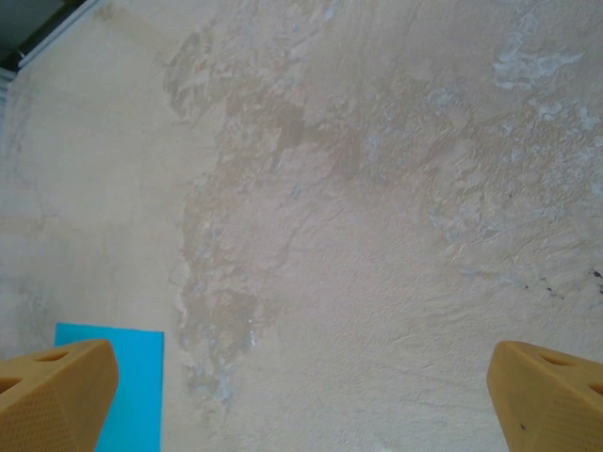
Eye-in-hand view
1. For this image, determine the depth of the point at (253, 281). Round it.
About 0.24 meters
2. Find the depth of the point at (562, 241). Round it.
About 0.15 meters
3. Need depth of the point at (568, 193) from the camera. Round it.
About 0.15 meters
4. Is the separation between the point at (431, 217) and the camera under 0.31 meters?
Yes
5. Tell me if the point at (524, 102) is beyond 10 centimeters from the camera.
Yes
